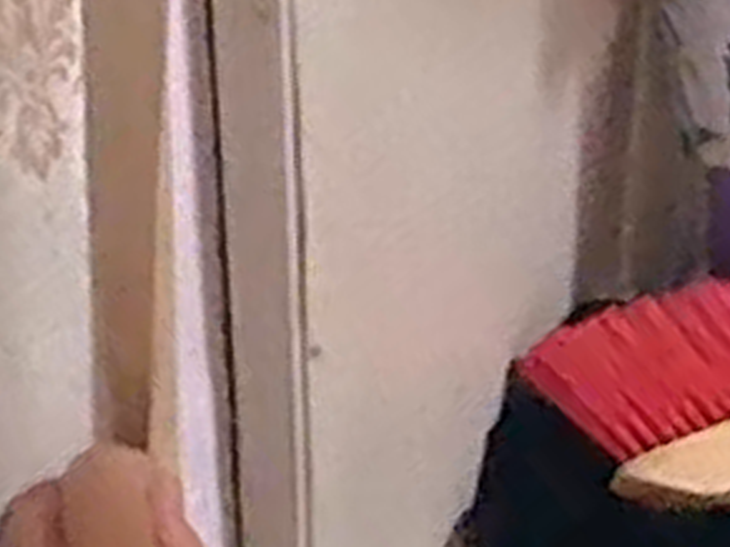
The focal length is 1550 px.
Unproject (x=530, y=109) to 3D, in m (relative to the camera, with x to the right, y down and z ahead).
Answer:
(0.069, -0.068, 0.640)

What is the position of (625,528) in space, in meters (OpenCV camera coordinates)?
(0.111, 0.108, 0.665)

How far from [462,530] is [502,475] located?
0.097 feet

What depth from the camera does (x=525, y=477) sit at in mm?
674

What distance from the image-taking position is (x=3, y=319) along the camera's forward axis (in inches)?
14.58

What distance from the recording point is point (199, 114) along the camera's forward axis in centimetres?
44.2

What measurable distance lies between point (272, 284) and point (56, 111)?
11.2 centimetres

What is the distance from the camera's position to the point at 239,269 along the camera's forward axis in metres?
0.462

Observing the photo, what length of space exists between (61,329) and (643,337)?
360 mm

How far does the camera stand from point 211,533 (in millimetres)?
498

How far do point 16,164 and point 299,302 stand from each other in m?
0.124

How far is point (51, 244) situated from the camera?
14.95 inches

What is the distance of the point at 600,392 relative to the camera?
672 mm

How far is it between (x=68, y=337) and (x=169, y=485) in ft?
0.159

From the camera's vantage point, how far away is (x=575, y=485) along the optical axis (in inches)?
26.51

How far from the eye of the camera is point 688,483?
650mm

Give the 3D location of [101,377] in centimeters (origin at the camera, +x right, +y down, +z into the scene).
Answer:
(-6.7, 2.6, 40.0)
